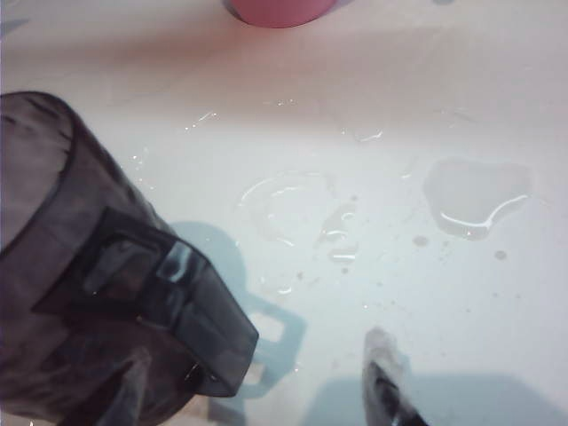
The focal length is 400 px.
(1) Give me the range from the camera to the surface at 543,261.
a) 15 cm
b) 7 cm
Solution: a) 15 cm
(2) I need the actual distance from the surface at 160,361 to the surface at 259,212, not the on-screen one.
a) 16 cm
b) 9 cm
c) 30 cm
d) 55 cm
Solution: b) 9 cm
(3) Depth ordering question: the surface at 259,212 in front of the surface at 357,272 relative to the camera?
a) No
b) Yes
Solution: a) No
(4) Depth to the surface at 435,73, please.
a) 22 cm
b) 5 cm
c) 11 cm
Solution: a) 22 cm
(5) How far is the surface at 331,141 from me, looking through this camera?
a) 15 cm
b) 21 cm
c) 10 cm
Solution: b) 21 cm
